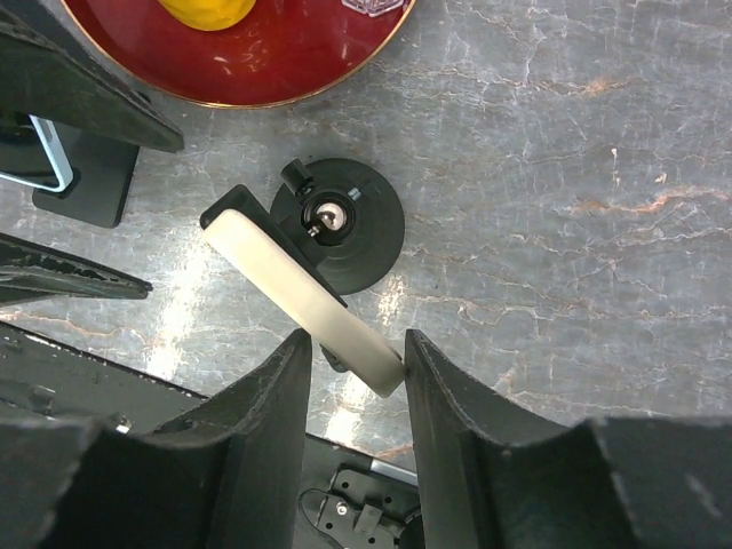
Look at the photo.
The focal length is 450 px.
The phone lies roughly twenty-five centimetres from the fingertips.
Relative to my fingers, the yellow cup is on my left.
